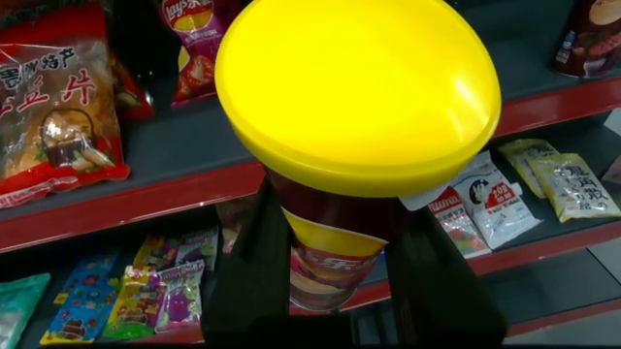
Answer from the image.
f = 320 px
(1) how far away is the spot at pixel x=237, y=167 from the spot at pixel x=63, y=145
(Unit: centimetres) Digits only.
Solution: 21.0
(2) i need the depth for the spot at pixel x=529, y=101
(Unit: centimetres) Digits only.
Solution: 35.8
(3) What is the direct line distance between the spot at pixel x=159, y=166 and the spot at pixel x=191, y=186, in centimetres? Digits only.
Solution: 5.8
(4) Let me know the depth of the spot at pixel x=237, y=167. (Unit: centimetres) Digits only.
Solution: 35.0
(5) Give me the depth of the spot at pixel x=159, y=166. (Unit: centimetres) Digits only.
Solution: 37.4
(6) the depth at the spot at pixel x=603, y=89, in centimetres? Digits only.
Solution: 37.0
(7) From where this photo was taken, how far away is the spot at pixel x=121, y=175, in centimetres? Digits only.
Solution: 36.5
